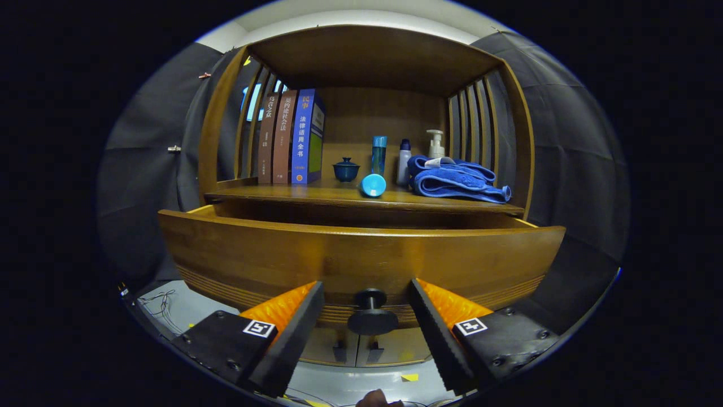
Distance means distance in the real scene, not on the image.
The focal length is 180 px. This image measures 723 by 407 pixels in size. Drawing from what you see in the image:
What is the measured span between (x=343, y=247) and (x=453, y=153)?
1.648 ft

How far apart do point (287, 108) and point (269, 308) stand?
17.18 inches

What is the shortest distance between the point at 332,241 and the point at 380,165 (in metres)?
0.368

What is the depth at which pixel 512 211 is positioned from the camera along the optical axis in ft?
0.752

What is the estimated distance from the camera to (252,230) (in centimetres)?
13.1

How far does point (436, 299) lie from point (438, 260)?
0.141ft

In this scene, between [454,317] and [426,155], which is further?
[426,155]

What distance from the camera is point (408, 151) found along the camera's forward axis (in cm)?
43.7

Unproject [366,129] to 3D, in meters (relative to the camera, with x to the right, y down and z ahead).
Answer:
(0.005, -0.282, 0.510)

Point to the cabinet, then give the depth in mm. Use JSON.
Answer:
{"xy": [226, 130], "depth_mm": 707}

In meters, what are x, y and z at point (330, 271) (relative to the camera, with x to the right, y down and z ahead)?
(-0.028, 0.055, 0.140)

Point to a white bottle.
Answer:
(404, 161)

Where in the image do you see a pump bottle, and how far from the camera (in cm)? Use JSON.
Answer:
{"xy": [435, 144], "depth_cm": 44.3}

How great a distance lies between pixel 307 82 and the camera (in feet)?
1.345

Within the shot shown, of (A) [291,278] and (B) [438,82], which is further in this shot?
(B) [438,82]

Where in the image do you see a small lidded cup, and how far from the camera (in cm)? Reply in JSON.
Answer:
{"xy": [345, 168], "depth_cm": 44.4}

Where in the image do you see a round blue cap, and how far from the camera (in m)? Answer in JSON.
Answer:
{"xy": [373, 185], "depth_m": 0.242}

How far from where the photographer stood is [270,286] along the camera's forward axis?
0.142 m

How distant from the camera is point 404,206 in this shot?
0.725 feet

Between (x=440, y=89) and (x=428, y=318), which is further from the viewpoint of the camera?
(x=440, y=89)

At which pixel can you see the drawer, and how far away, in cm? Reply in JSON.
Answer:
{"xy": [361, 254], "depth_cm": 13.7}

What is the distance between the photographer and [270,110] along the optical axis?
32.6cm

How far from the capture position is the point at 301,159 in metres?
0.379
